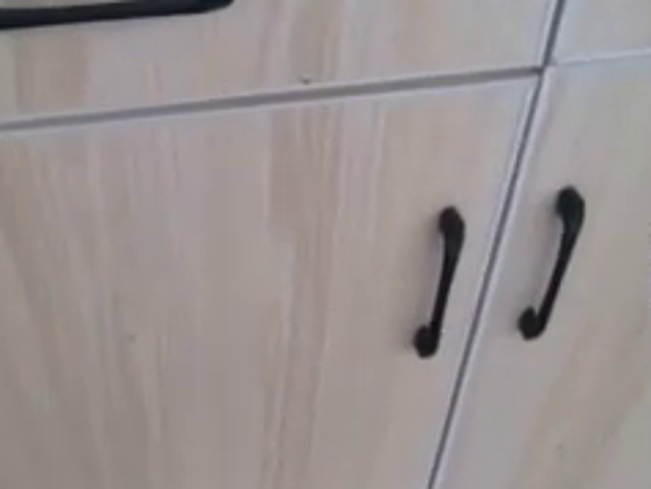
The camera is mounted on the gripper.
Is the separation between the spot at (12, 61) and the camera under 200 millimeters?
no
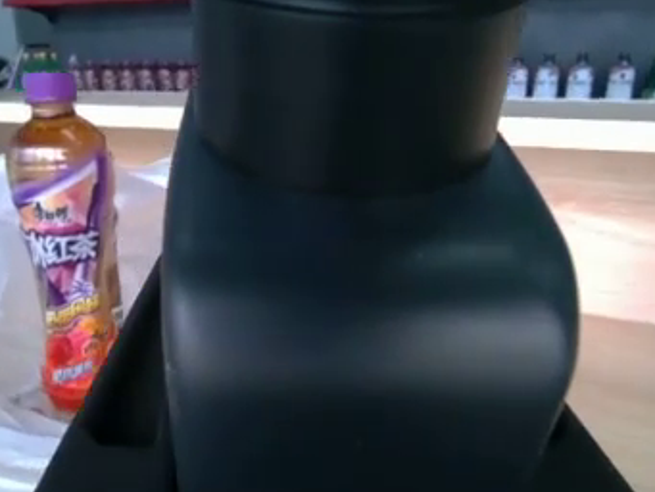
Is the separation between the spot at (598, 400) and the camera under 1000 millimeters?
yes
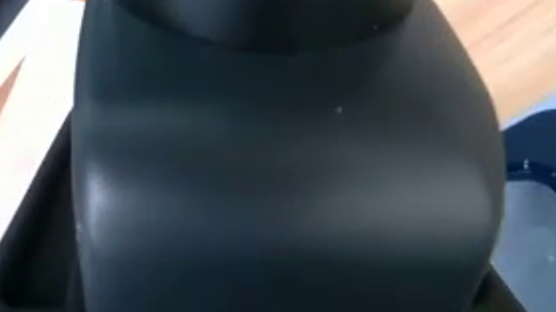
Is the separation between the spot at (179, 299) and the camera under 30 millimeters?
no
